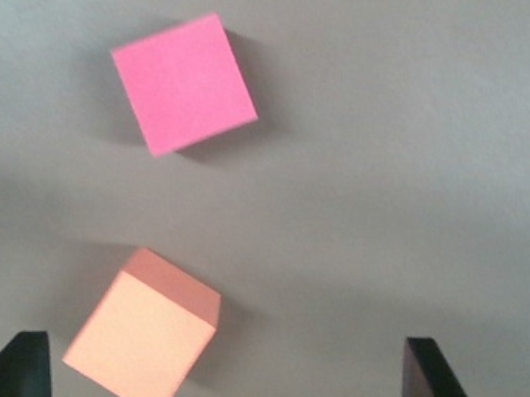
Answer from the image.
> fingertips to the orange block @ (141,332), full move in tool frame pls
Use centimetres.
5.6 cm to the left / 5.4 cm down / 15.0 cm forward.
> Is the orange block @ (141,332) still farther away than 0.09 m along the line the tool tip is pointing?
Yes.
